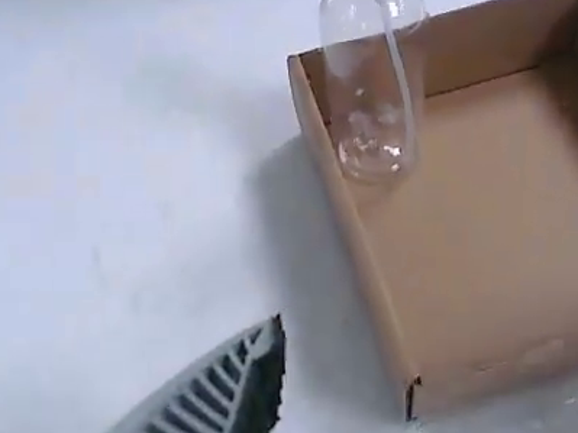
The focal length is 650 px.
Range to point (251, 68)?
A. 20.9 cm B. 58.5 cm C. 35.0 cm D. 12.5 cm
C.
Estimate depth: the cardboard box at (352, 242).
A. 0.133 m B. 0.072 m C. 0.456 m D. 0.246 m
D.
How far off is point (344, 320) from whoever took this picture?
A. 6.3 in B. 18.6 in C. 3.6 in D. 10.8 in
D.
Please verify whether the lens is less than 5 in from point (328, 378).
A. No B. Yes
A.
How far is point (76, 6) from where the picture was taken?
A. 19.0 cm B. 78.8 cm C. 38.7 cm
C.
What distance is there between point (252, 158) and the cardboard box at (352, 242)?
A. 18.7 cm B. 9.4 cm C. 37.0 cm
B.
